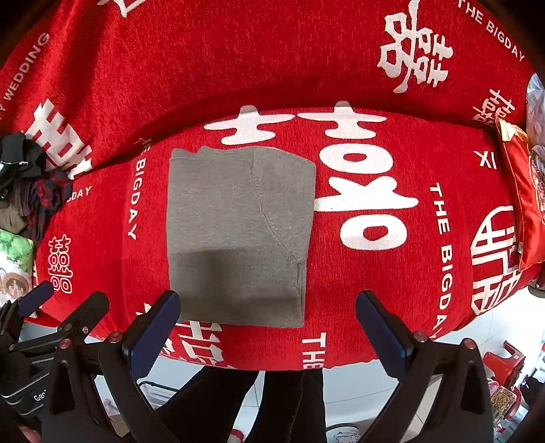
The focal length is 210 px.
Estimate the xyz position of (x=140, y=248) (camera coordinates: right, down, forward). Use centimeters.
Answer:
(-26.9, 4.0, 37.5)

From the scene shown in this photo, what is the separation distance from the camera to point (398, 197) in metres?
0.314

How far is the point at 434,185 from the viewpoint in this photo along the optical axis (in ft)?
1.025

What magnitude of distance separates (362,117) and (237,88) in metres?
0.259

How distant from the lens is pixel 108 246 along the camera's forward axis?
0.380m

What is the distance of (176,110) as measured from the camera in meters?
0.329

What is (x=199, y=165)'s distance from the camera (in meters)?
0.359

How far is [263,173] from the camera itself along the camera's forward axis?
13.40 inches

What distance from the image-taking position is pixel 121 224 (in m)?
0.402

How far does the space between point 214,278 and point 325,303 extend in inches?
7.08

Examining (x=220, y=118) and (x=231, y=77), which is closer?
(x=231, y=77)

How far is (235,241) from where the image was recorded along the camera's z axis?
1.058 ft

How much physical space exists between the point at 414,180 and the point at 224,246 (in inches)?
14.49

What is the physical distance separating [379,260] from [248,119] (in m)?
0.361

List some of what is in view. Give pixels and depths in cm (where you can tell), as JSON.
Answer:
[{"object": "grey garment", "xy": [238, 232], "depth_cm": 32.5}, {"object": "red stool", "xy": [503, 365]}, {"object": "red satin cushion", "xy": [525, 201]}]

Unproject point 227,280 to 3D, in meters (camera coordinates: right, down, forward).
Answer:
(-0.064, 0.080, 0.312)
